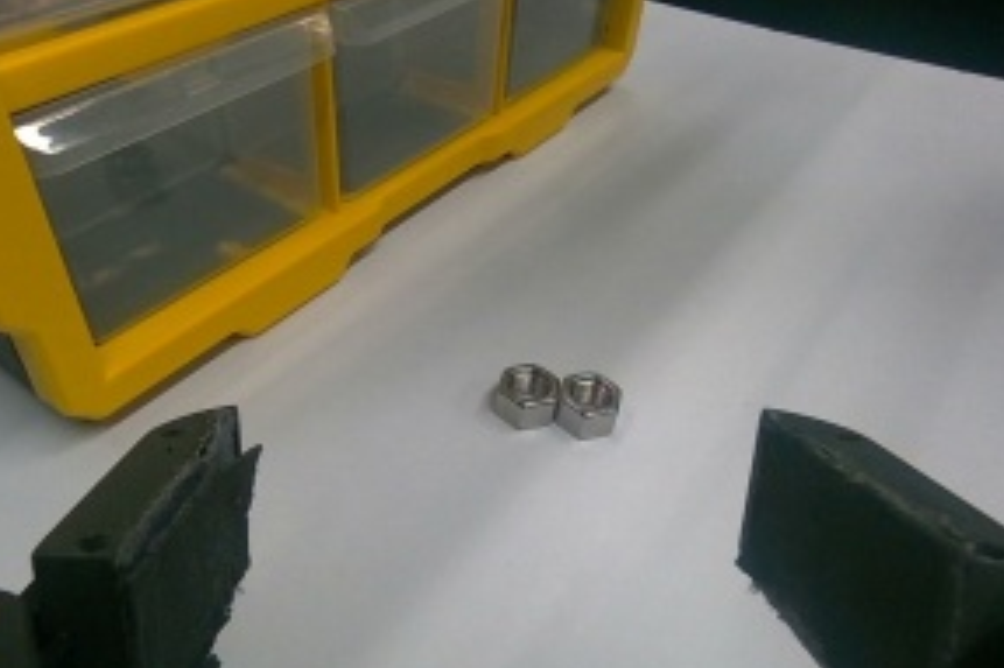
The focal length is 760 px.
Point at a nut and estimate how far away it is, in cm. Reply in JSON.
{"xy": [526, 396], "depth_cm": 26.4}
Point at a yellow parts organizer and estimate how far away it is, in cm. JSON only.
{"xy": [159, 148], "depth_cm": 23.7}
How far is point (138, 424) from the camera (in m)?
0.264
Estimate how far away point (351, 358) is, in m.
0.291
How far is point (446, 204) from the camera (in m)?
0.369
